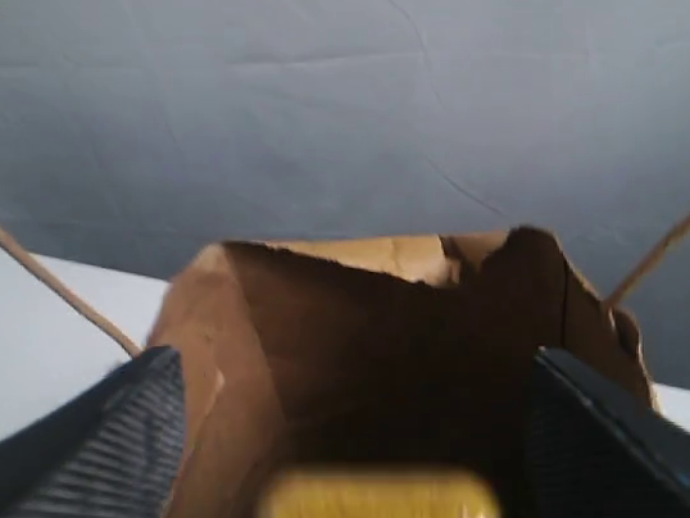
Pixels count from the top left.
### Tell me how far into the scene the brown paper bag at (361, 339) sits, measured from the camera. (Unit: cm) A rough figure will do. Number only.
30

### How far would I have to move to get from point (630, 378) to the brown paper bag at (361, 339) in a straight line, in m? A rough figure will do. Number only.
0.13

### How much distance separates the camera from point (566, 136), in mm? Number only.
688

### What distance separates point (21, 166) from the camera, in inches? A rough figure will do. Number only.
36

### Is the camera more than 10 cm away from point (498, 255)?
yes

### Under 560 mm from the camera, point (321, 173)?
no

